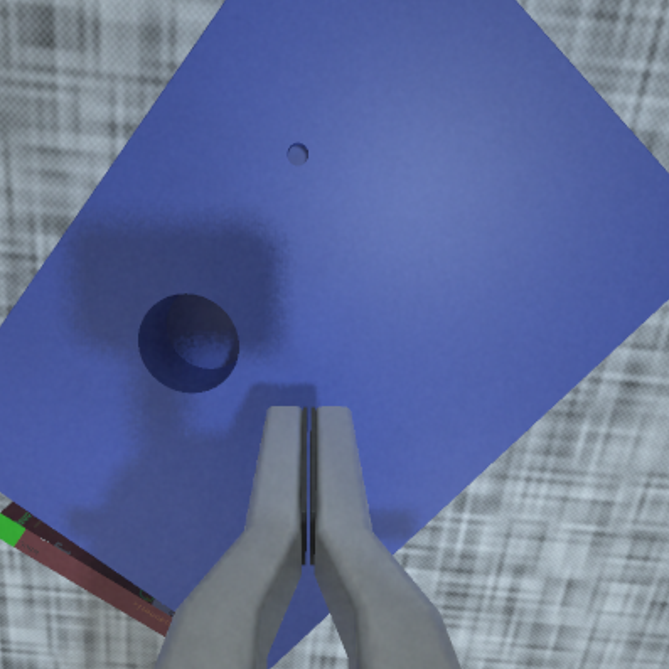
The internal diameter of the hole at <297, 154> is 0.2 in.
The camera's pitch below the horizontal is 79°.
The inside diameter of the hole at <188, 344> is 1.1 in.
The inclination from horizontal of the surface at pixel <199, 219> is 0°.
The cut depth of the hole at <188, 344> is 1.1 in.
